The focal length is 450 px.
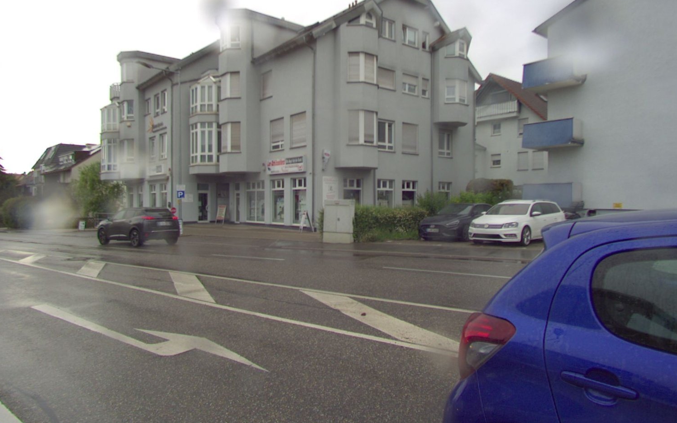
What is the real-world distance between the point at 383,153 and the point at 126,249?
14.1 meters

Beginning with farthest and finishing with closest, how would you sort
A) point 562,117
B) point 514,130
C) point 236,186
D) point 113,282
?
point 514,130
point 236,186
point 562,117
point 113,282

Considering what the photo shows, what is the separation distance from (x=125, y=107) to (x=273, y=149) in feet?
46.0

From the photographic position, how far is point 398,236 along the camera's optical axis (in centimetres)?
1782

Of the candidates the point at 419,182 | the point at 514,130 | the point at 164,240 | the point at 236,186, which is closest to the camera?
the point at 164,240

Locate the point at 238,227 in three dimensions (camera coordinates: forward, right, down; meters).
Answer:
(26.61, -5.96, 0.95)

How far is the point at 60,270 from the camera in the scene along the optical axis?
1080cm

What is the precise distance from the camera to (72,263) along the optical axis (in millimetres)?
12131

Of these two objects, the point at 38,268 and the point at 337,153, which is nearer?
the point at 38,268

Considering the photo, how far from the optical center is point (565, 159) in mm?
20719

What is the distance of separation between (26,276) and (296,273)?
612 cm

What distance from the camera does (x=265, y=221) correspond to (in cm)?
2543

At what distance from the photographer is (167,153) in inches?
1124

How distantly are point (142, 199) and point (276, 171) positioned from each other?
1372 cm

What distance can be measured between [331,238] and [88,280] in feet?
29.2

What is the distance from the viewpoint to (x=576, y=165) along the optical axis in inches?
803

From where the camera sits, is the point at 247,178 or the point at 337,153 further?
the point at 247,178

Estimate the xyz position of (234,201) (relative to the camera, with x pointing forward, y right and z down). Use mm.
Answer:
(28575, -6715, -623)

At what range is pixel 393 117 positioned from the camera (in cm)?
2541

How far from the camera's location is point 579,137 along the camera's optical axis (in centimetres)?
1991

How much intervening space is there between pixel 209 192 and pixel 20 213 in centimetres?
2048

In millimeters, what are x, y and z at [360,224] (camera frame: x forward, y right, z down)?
(16823, 810, 462)
